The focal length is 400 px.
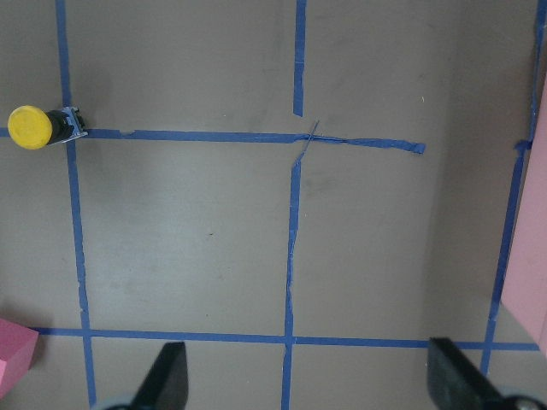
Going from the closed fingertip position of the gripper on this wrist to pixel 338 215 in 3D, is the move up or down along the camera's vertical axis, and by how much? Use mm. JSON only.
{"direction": "up", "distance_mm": 48}

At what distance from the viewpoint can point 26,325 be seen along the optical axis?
1.550 ft

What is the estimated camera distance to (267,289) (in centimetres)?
45.7

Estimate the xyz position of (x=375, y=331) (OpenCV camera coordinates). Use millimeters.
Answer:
(119, 148, 466)

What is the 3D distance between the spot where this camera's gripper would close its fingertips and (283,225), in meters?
0.28

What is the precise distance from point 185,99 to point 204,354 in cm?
29.6

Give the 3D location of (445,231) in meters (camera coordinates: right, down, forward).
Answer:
(0.189, 0.028, 0.438)

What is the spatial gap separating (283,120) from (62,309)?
339 mm

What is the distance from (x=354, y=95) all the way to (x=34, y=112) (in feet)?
0.98

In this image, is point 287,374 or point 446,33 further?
point 287,374

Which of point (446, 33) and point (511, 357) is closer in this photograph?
point (446, 33)

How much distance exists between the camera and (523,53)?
1.300 feet

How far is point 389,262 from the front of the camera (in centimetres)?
44.7

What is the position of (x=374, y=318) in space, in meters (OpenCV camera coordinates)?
(0.117, 0.130, 0.462)

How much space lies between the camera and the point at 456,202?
1.413ft

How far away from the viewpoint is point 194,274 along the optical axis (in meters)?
0.45

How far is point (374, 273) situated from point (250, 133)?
20.9 cm

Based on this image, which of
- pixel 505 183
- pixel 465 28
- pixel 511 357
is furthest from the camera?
pixel 511 357

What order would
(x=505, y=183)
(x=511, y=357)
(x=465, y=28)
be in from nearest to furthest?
(x=465, y=28)
(x=505, y=183)
(x=511, y=357)

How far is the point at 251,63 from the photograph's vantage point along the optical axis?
40.3 centimetres

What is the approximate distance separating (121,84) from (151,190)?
0.371 ft

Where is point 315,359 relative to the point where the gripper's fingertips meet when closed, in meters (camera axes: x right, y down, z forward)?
(0.037, 0.125, 0.315)

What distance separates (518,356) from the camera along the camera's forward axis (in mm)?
470

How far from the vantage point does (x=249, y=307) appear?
462 millimetres

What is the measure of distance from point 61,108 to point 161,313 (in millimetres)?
252

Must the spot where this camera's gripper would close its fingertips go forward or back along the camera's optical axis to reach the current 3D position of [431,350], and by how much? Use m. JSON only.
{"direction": "back", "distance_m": 0.019}

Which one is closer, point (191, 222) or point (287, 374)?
point (191, 222)
